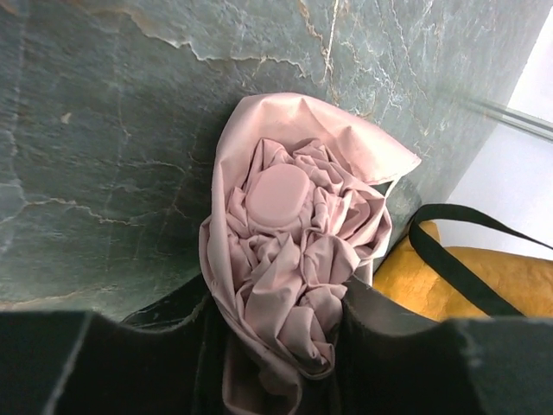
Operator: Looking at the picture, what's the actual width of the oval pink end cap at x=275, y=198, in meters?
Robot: 0.017 m
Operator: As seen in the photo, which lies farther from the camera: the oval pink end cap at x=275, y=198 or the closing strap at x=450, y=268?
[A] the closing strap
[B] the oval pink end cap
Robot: A
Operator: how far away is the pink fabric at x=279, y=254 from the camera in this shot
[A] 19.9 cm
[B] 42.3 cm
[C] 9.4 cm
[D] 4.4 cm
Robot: C
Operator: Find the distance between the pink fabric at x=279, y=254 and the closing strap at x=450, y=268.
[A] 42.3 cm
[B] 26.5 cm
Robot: A
